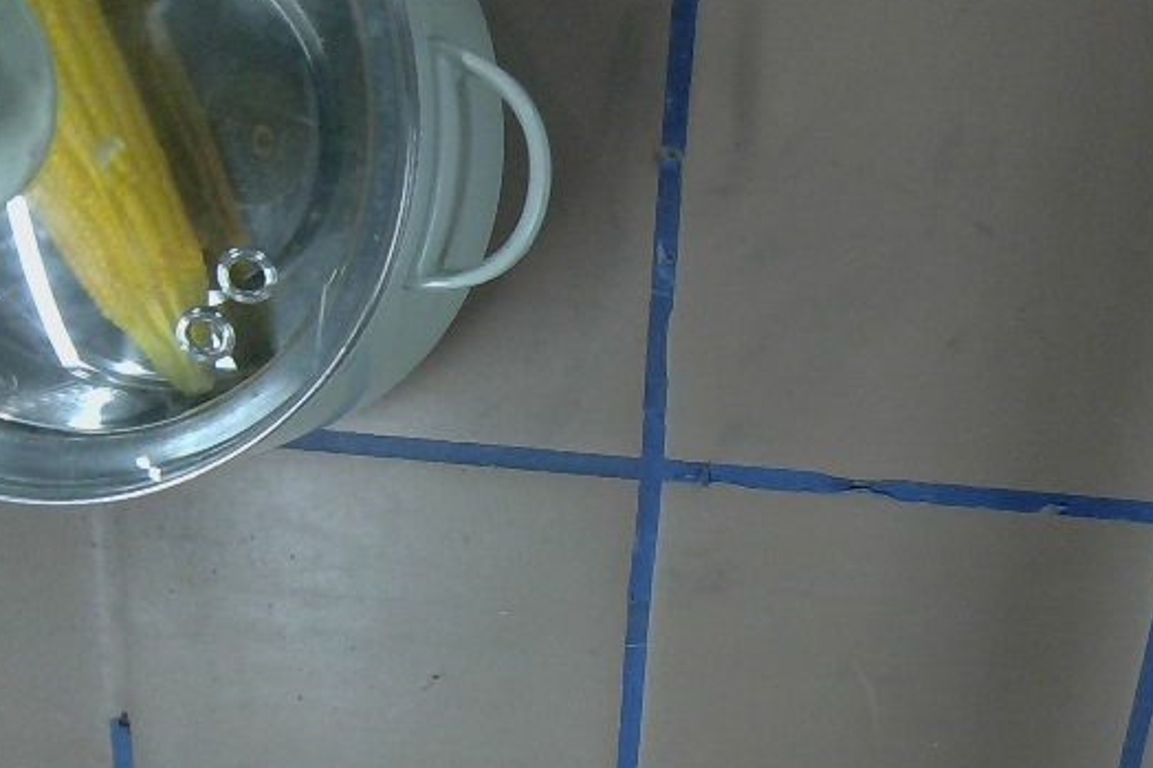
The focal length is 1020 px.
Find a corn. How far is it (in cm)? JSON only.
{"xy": [104, 192], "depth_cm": 34.2}
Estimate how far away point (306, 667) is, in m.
0.486
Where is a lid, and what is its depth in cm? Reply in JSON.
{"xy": [192, 150], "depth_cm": 38.1}
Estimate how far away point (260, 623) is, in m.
0.481
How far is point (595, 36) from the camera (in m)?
0.409
